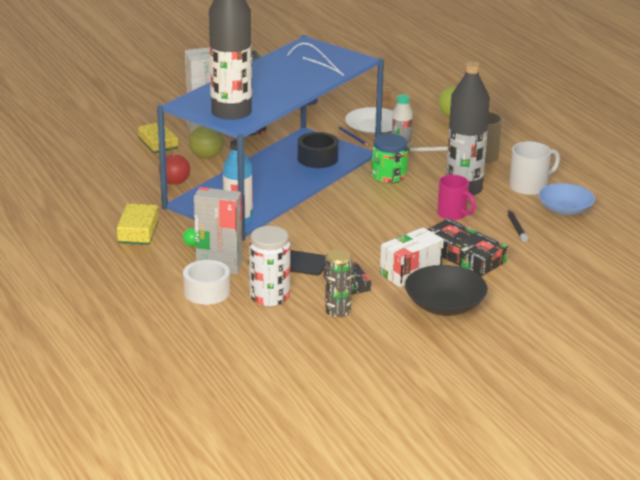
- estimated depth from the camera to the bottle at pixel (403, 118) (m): 3.54
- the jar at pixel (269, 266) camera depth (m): 2.91
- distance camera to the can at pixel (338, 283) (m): 2.89
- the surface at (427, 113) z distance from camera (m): 3.77
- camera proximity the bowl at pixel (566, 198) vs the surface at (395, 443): surface at (395, 443)
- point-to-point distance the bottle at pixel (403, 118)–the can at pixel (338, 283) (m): 0.78
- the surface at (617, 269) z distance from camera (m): 3.11
